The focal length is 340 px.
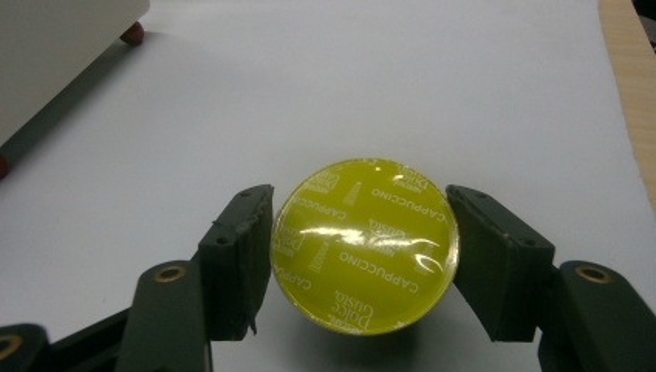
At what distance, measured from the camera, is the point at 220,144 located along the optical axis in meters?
0.17

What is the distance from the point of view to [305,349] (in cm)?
11.3

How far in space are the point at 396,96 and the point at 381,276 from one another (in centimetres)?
12.8

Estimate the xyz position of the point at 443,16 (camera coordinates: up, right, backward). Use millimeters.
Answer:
(117, 80, -232)

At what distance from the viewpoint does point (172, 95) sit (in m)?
0.20

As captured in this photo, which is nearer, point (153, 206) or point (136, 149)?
point (153, 206)

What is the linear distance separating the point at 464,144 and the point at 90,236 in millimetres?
174

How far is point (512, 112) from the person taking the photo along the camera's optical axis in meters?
0.17

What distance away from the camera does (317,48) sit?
216 millimetres

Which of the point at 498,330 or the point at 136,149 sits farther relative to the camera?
the point at 136,149

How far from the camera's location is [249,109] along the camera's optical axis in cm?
18.5

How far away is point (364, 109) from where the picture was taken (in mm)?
180

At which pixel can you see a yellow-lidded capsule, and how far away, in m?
(365, 245), 0.084 m

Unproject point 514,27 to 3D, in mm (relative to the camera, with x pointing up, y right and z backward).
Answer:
(104, 123, -219)

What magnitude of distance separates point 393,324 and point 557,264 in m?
0.09

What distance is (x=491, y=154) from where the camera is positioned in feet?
0.52

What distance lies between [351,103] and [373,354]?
0.408 feet
